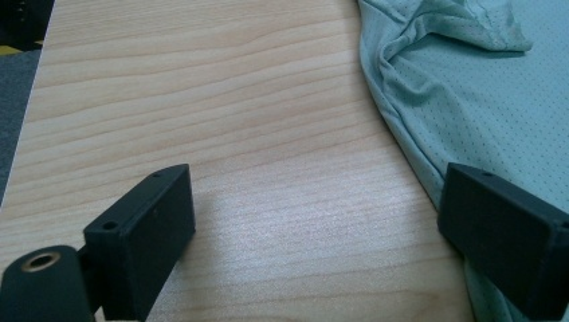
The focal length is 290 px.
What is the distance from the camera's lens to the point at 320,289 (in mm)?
91

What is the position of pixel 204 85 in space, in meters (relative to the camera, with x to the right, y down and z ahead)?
(-0.035, -0.034, 0.130)

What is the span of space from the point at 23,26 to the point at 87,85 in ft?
4.153

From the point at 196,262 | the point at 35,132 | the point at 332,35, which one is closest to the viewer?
the point at 196,262

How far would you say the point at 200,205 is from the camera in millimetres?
104

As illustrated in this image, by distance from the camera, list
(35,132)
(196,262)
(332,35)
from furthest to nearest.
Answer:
1. (332,35)
2. (35,132)
3. (196,262)

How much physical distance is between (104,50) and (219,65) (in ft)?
0.193

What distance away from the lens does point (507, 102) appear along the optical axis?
12.1cm

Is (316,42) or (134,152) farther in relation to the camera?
(316,42)

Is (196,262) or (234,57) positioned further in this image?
(234,57)

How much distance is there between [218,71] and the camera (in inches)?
5.24

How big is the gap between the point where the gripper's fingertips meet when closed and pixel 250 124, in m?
0.033

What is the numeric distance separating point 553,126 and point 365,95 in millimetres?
75

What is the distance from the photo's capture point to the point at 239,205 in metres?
0.104

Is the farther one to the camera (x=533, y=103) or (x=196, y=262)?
(x=533, y=103)

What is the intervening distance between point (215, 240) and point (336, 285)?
42 mm

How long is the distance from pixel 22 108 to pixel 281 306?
3.732 ft

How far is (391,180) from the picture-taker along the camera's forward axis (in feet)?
0.352

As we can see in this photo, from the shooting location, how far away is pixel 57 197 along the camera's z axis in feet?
0.346

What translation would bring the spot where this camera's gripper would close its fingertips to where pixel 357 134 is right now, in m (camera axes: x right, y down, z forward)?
(0.019, -0.017, 0.004)

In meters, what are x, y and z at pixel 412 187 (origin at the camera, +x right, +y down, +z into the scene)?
(0.047, 0.010, 0.106)

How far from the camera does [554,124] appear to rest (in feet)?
0.381

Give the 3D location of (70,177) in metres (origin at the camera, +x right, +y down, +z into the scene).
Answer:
(-0.081, 0.007, 0.109)

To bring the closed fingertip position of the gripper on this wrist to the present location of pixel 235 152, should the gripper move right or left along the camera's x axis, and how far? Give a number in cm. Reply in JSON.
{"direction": "left", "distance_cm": 2.9}

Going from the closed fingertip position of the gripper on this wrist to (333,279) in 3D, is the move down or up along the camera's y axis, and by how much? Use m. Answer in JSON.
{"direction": "down", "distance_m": 0.031}

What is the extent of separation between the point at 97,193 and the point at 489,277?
0.412ft

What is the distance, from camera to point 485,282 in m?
0.083
